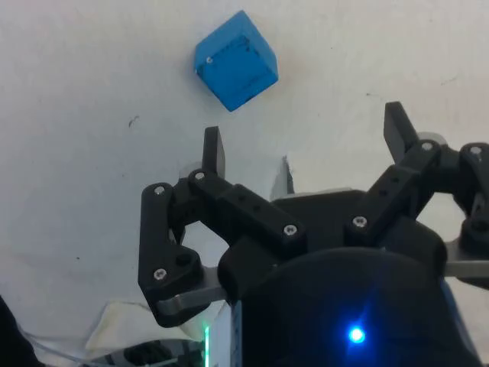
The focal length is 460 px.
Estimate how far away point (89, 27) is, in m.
0.395
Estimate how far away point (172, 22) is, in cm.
39.3
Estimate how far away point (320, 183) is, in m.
0.503
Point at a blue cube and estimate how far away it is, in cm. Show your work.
Position in the image: (235, 60)
Edge pixels: (212, 32), (259, 93)
Span in pixels = √((259 - 212)² + (93 - 32)²) = 77 px
Physical span ≈ 6.6 cm
Depth = focal length × physical span / span in pixels = 460 × 6.6 / 77 = 39.4 cm
